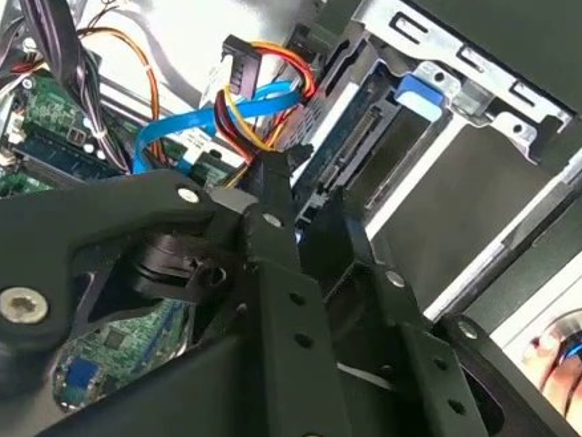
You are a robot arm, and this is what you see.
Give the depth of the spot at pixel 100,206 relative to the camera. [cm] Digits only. 9.1
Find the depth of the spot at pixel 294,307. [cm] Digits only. 8.7
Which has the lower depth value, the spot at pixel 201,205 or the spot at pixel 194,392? spot at pixel 194,392
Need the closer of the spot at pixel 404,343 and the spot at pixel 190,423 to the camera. spot at pixel 190,423
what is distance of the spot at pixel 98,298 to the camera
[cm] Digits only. 9.5
